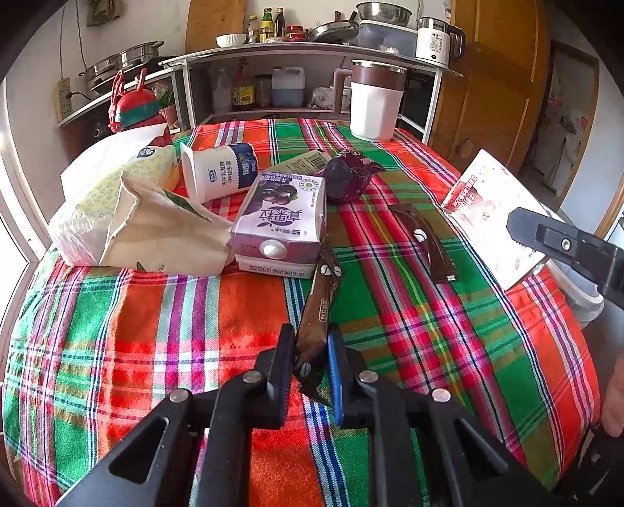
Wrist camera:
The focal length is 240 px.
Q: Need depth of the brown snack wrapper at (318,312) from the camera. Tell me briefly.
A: The brown snack wrapper at (318,312) sits about 11.5 centimetres away.
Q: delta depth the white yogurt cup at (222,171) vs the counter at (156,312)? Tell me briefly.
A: About 4.5 centimetres.
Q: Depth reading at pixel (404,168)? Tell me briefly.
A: That's 26.8 centimetres.
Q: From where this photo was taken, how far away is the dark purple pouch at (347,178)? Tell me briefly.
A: It's about 17.5 centimetres away.
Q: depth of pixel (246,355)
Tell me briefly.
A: Pixel (246,355) sits about 11.8 centimetres away.
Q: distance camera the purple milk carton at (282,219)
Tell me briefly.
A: Roughly 13.6 centimetres from the viewpoint.
